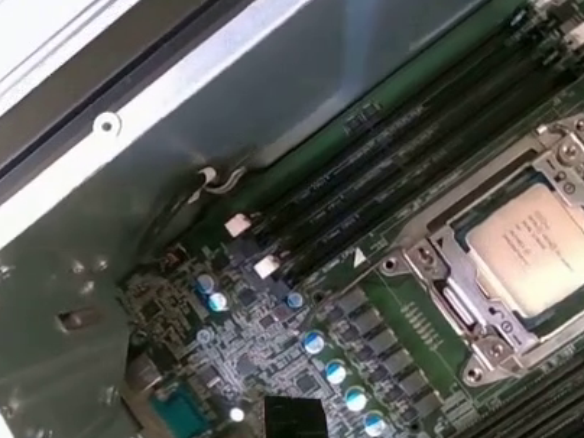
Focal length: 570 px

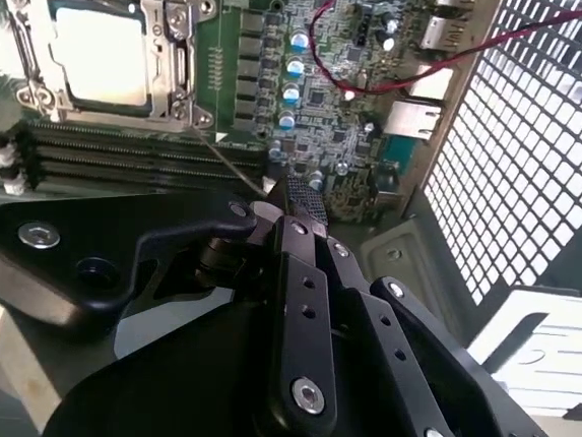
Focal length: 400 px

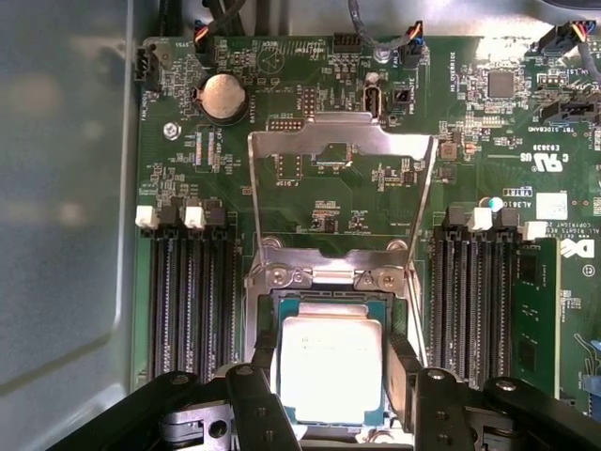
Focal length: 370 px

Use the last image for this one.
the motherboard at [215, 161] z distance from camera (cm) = 16.7
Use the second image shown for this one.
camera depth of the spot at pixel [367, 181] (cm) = 24.5
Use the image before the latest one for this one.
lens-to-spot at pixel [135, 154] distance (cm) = 23.0
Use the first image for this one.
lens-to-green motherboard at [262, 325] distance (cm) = 24.2
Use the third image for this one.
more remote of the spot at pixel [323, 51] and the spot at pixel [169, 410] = spot at pixel [323, 51]
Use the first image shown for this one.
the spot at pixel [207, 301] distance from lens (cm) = 24.4
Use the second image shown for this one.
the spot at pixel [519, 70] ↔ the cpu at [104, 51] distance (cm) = 17.6
